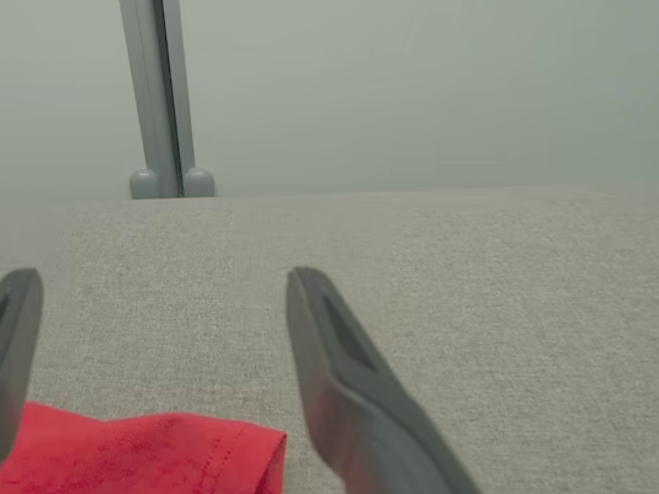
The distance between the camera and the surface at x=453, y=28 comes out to 0.698 m.
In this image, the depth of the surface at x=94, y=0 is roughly 0.638 m.
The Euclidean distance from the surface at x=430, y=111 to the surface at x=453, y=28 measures 0.093 m.
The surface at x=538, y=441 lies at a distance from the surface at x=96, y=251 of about 0.257 m.
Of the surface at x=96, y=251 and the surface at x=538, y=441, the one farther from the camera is the surface at x=96, y=251.
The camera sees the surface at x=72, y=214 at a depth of 0.416 m.
